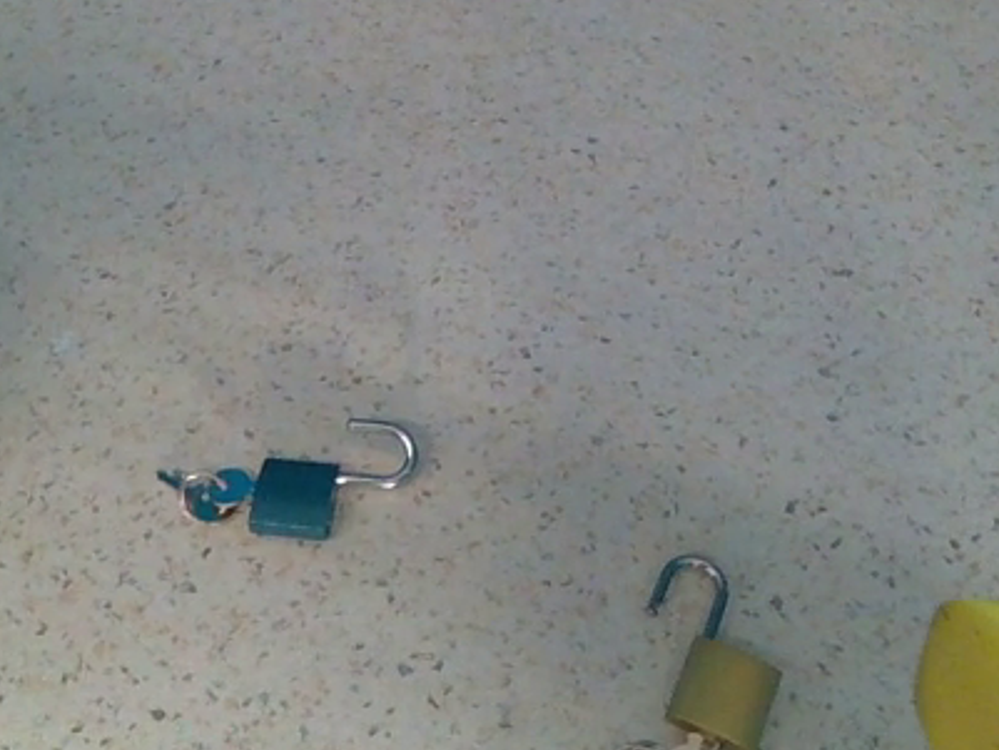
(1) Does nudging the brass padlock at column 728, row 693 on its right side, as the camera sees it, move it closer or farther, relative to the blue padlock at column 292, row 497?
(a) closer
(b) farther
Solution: a
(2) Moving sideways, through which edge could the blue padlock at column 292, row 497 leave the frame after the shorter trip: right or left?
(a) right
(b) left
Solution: b
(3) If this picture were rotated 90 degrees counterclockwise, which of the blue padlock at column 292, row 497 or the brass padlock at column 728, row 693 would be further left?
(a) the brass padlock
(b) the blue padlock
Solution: b
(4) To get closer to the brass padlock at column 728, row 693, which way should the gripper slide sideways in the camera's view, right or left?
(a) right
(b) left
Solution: a
